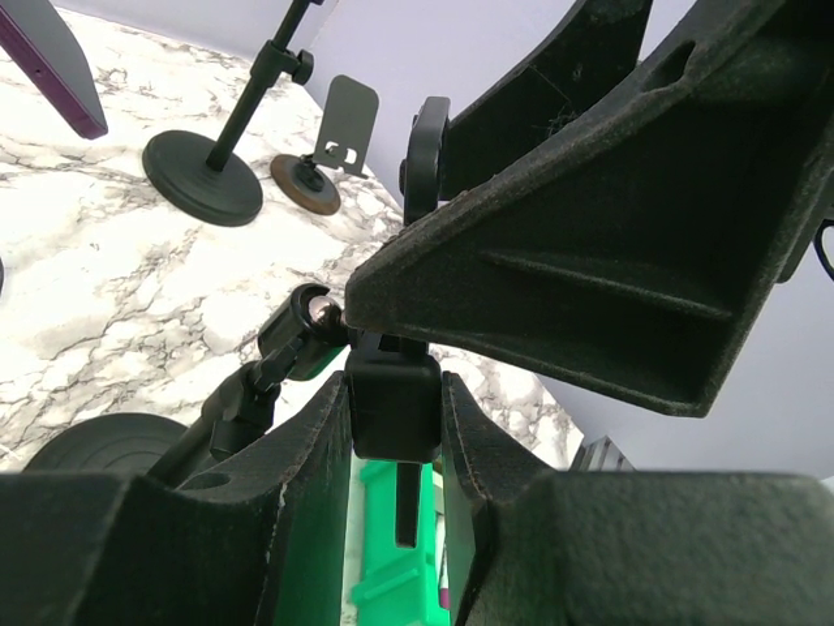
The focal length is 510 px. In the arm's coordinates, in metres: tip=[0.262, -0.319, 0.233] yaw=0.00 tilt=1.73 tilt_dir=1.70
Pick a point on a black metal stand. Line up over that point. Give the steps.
Black metal stand: pixel (215, 188)
Where the gripper would land: (133, 620)
Offset right in the image ≈ -0.086 m (measured parallel to the ground, though from here the point appears right of the landing spot)
Offset up in the image ≈ 0.340 m
Image right, in the arm's axes = (cos(yaw), sin(yaw)) = (cos(0.00), sin(0.00)) = (1.000, 0.000)
Image up, in the arm's axes = (-sin(yaw), cos(yaw)) = (0.000, 1.000)
Move = offset right × image right + offset up × image up = -0.086 × (1.000, 0.000) + 0.340 × (0.000, 1.000) = (-0.086, 0.340) m
Goal = tip + move = (0.262, -0.319) + (-0.086, 0.340) = (0.176, 0.021) m
Length of the move = √((-0.086)² + 0.340²) = 0.351 m
Already lined up (within 0.02 m)? 0.351 ≥ 0.02, so no
